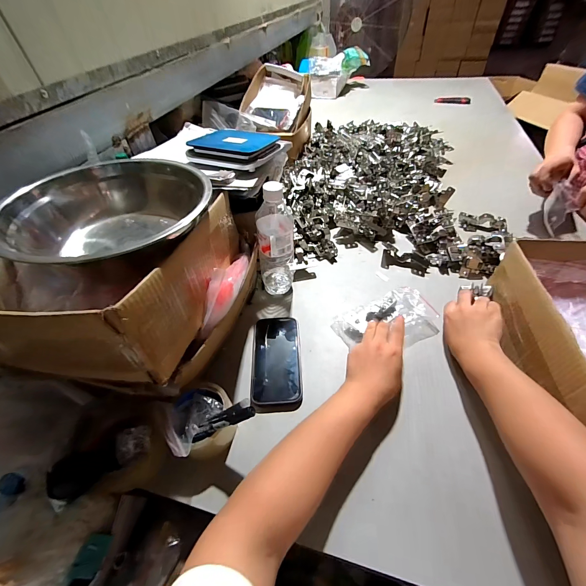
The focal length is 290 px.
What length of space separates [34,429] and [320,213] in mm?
661

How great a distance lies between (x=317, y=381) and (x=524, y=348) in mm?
314

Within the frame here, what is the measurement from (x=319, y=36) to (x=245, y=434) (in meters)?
2.130

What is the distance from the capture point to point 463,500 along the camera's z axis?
1.172 feet

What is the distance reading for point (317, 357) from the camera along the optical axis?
0.504 meters

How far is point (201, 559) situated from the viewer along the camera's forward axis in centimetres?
25.2

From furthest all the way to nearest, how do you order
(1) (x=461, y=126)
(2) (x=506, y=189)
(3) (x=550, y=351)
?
(1) (x=461, y=126) → (2) (x=506, y=189) → (3) (x=550, y=351)

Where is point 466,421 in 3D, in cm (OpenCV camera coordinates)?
(25.1, 18.6, 41.8)

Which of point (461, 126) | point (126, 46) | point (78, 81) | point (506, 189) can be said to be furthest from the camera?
point (461, 126)

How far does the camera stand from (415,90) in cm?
151.5

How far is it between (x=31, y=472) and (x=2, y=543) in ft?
0.228

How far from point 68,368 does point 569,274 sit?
79.1 centimetres

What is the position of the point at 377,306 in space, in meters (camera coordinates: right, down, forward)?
(0.161, 0.026, 0.551)

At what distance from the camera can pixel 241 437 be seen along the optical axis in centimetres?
42.0

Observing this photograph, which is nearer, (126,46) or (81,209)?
(81,209)

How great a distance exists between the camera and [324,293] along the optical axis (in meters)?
0.606

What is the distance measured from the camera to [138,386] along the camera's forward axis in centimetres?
36.1

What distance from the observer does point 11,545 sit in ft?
1.084

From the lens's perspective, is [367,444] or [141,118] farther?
[141,118]

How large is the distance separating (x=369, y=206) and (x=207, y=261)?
49.6 cm

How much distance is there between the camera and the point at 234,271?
422mm

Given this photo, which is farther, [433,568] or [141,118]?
[141,118]

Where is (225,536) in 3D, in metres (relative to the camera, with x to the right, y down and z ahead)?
(-0.062, 0.224, 0.265)
